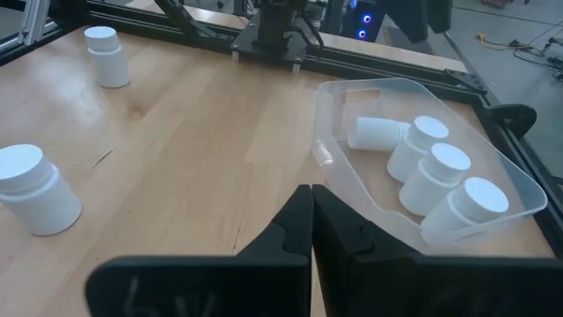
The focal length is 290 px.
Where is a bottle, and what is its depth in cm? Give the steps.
Position in the image: (108, 57)
Endpoints: (91, 61), (122, 51)
Size in the image = √((122 − 91)² + (61 − 51)²) = 33 px
Actual size ≈ 4.0 cm
Depth = focal length × actual size / size in the image = 290 × 4.0 / 33 = 35.2 cm
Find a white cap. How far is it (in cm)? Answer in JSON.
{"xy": [26, 168], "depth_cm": 19.7}
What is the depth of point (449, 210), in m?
0.243
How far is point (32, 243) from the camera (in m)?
0.228
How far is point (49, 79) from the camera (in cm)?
38.3
